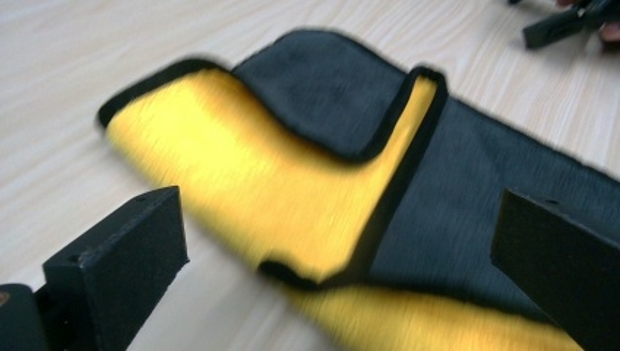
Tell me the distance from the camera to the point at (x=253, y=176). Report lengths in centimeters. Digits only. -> 16.9
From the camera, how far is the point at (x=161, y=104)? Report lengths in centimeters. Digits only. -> 17.6
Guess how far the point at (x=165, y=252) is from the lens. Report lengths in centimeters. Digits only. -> 7.6
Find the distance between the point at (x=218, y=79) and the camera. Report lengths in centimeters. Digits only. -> 19.6
